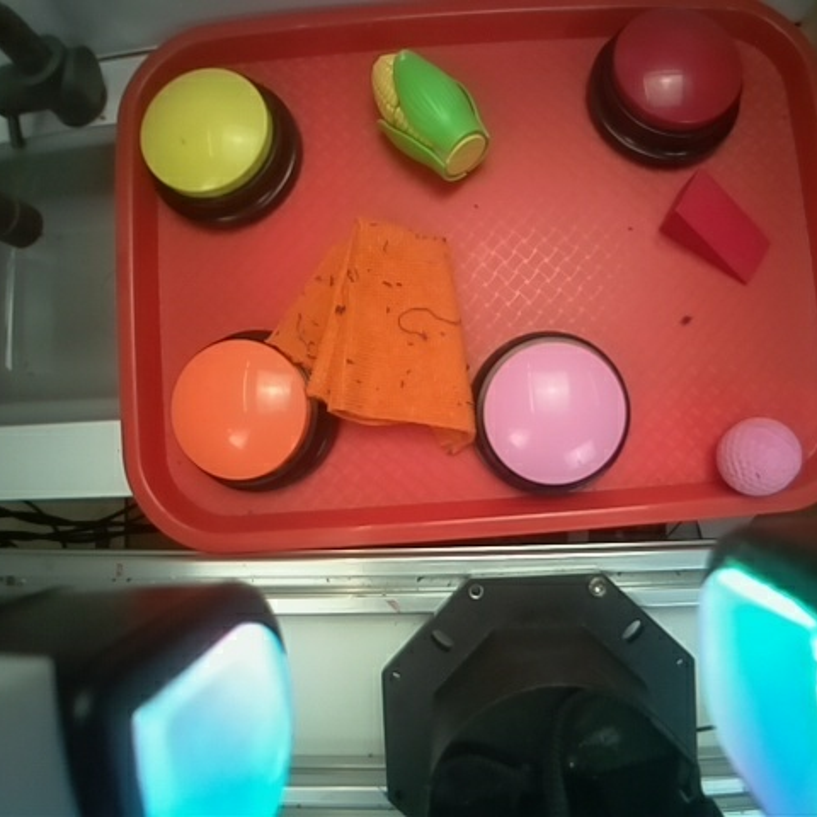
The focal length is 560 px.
Hey, how wide's the pink button near (552, 411)? Give it in inches.
2.9
Width of the orange button near (242, 411) greater than 1 inch? Return a boolean.
true
depth from camera for the orange cloth near (383, 334)
Give it in inches.
11.0
The toy corn near (431, 114) length? Give it in inches.
2.8
How far is the red tray near (489, 513) from where the picture was taken? Give it in inches.
11.4
